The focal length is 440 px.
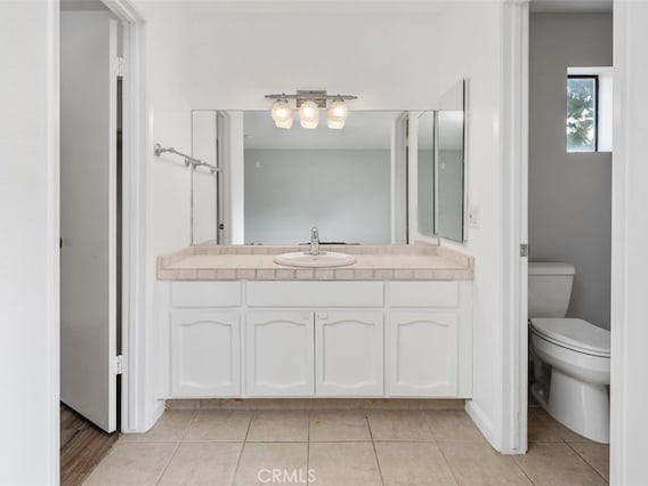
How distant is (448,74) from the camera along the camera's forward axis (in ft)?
8.84

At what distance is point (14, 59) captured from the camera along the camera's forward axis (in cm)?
118

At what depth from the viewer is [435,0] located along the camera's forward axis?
270 cm

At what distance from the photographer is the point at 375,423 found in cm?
227

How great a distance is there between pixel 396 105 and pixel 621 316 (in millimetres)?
2105

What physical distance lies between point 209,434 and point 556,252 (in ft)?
7.57

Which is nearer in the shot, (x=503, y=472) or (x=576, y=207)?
(x=503, y=472)

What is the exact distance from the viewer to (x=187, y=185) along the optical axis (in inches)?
109

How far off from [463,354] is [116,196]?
1.93 m

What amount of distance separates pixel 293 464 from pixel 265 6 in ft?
8.61

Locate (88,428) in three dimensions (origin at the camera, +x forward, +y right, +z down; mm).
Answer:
(2193, -1178, 927)

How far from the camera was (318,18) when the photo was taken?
288 centimetres

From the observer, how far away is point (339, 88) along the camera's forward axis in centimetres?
291

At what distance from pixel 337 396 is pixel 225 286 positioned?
0.83m

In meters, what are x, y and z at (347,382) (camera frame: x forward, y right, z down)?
(2.31, 0.12, 0.74)

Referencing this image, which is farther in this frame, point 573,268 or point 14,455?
point 573,268

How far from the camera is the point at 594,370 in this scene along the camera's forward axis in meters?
2.01

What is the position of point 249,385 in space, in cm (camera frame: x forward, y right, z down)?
(229, -39, 75)

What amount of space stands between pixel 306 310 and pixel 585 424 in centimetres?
148

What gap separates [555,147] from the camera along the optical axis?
2733mm

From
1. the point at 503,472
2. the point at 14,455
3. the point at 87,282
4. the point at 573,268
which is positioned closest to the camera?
the point at 14,455

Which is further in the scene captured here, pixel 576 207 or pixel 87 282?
pixel 576 207

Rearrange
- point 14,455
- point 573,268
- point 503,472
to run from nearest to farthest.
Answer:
point 14,455
point 503,472
point 573,268
